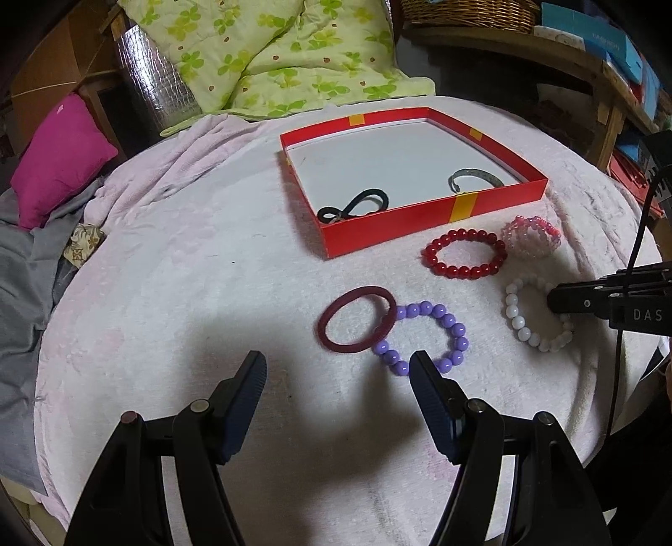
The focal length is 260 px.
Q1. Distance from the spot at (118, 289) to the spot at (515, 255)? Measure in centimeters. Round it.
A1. I'd say 43cm.

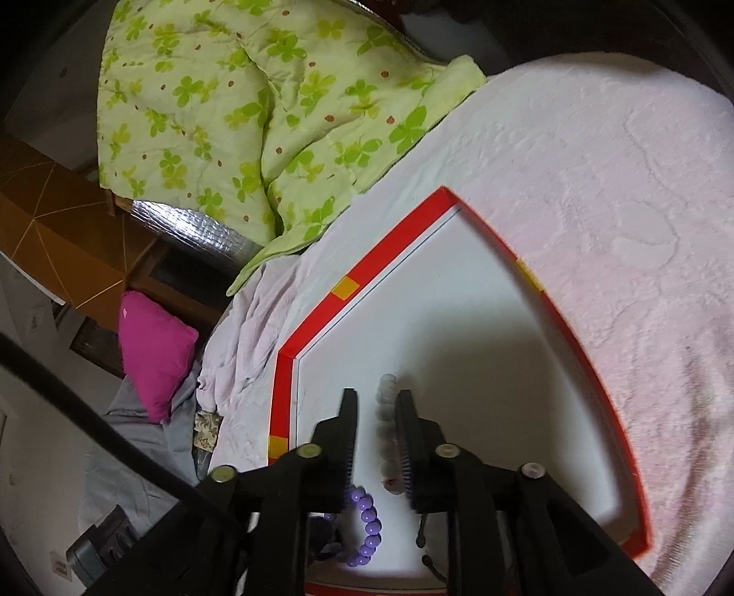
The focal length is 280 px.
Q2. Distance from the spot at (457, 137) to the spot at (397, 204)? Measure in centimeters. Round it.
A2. I'd say 13cm.

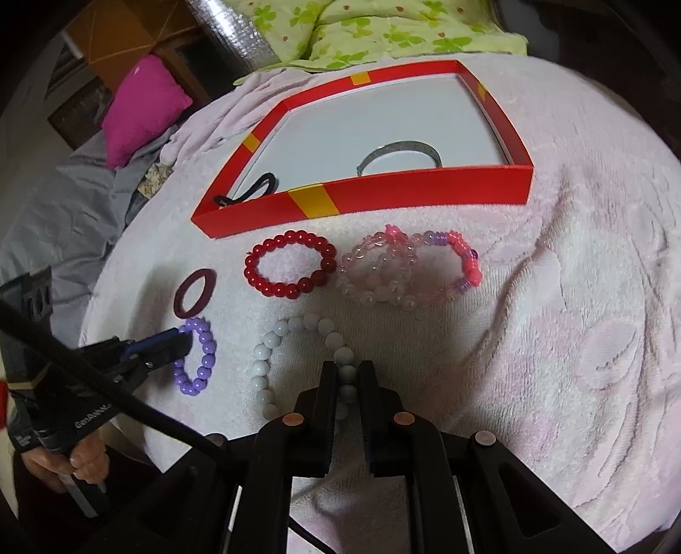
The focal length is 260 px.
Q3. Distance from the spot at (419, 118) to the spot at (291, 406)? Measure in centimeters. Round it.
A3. I'd say 25cm.

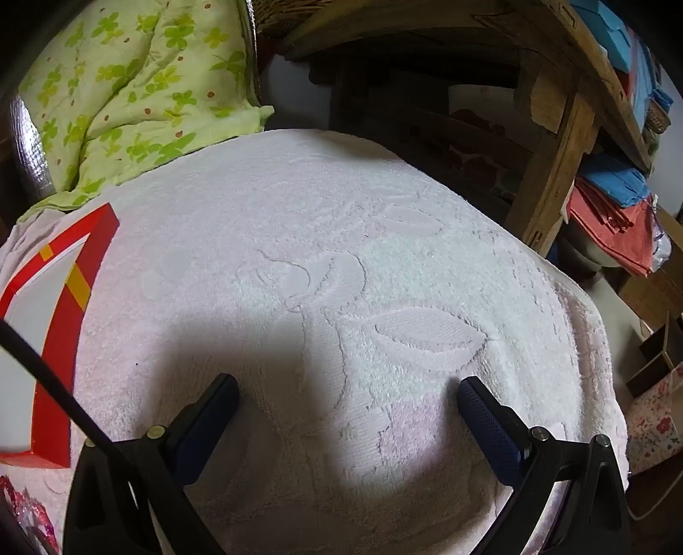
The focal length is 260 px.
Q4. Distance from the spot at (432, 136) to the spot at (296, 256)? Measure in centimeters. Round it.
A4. I'd say 55cm.

